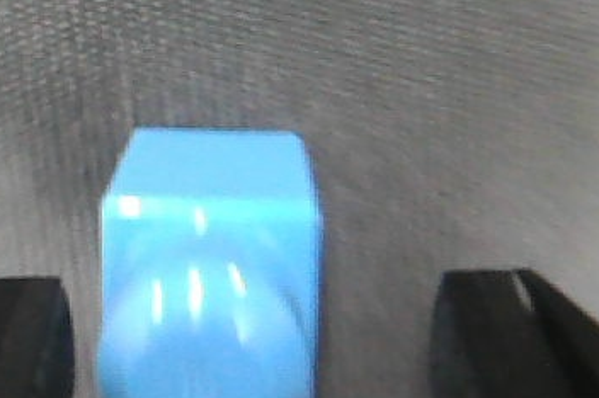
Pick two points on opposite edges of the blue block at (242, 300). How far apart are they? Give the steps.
Actual span ≈ 3.0 cm
Opposite edges: (102, 297), (318, 302)
Apparent span = sqrt((318 - 102)^2 + (302 - 297)^2) = 216 px
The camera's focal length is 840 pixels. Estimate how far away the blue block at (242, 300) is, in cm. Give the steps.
Depth = focal length * actual span / apparent span = 840 * 3.0 / 216 = 11.7 cm
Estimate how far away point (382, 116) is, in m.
0.157
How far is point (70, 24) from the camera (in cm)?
15.5
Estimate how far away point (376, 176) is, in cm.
16.0
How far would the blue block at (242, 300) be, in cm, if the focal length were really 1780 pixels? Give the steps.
Depth = focal length * actual span / apparent span = 1780 * 3.0 / 216 = 24.7 cm
